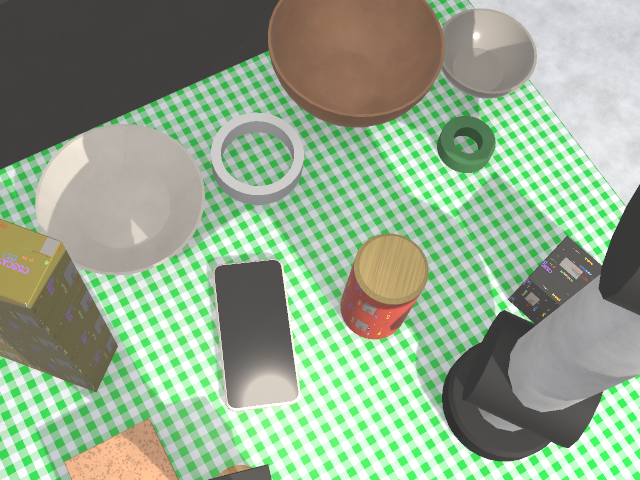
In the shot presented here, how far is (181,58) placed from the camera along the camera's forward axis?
1425mm

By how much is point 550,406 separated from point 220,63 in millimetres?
1023

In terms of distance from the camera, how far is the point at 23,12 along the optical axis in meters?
1.133

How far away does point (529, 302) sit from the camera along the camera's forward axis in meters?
0.828

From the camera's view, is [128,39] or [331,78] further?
[128,39]

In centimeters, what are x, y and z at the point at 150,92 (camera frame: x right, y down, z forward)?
(-29.5, -25.7, 146.3)

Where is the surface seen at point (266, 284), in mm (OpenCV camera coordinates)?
(-53, 44, 835)

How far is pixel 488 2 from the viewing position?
2.045 m

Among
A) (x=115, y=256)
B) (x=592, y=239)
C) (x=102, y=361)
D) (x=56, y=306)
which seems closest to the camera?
(x=56, y=306)

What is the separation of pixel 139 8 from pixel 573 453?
0.877 metres

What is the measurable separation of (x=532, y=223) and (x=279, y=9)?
1.149 ft

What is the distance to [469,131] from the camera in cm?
91.7

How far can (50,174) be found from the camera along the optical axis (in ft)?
2.773

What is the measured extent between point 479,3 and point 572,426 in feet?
5.103

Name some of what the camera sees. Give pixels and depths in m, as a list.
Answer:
- bowl (356, 57): 0.949 m

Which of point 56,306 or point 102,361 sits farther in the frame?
point 102,361

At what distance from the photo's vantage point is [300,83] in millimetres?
921

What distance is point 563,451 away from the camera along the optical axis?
0.805m
